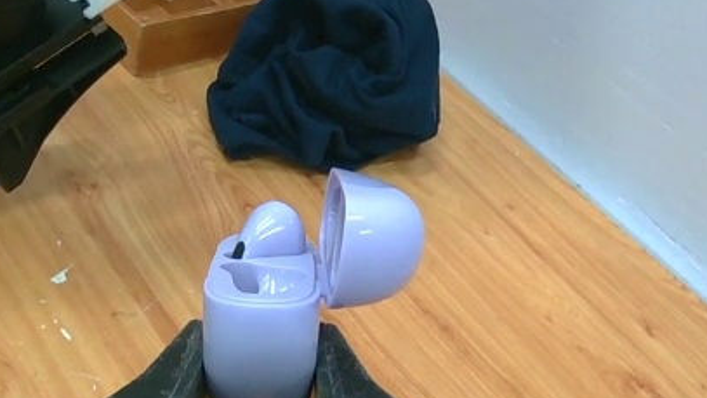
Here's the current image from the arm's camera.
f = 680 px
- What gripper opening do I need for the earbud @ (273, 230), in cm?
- 1.2 centimeters
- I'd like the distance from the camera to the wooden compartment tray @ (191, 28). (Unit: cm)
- 57.7 centimeters
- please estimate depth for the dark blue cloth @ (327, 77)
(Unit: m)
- 0.520 meters
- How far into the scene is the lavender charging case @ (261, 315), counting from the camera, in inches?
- 4.3 inches
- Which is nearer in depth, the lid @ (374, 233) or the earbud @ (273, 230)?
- the lid
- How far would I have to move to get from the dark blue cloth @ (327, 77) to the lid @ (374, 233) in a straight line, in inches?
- 16.9 inches
